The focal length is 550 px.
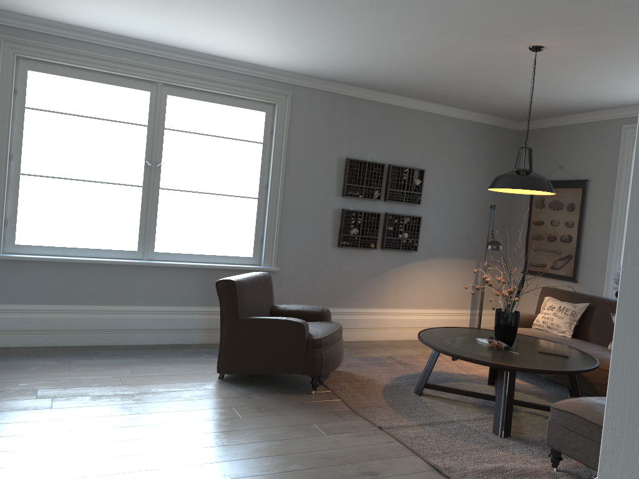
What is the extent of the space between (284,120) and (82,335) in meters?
2.78

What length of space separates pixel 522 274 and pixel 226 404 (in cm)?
441

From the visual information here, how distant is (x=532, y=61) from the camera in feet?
14.6

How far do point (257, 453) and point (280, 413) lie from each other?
65 cm

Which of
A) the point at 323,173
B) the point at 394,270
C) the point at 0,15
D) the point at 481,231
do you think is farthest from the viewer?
the point at 481,231

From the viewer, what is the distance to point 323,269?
5.93 meters

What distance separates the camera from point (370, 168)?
601 centimetres

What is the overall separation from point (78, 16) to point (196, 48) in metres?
0.99

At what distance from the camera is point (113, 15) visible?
14.1ft

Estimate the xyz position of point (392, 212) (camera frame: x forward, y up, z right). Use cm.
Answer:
(626, 26, 83)

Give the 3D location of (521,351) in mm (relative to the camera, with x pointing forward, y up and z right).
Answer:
(4076, -852, 1487)

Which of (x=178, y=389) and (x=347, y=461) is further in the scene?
(x=178, y=389)

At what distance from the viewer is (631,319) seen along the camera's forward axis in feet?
4.03

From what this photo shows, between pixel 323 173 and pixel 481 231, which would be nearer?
pixel 323 173

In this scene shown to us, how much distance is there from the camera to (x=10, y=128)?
456 centimetres

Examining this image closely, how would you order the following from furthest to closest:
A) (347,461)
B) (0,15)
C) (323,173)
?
(323,173)
(0,15)
(347,461)

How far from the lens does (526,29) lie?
377 cm

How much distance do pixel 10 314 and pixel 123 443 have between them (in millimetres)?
2279

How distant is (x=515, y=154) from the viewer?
6.99 metres

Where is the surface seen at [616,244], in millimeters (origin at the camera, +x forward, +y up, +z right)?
(5694, -92, 3053)

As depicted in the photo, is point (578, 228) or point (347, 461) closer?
point (347, 461)

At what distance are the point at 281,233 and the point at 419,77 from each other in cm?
205

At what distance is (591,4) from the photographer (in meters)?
3.27
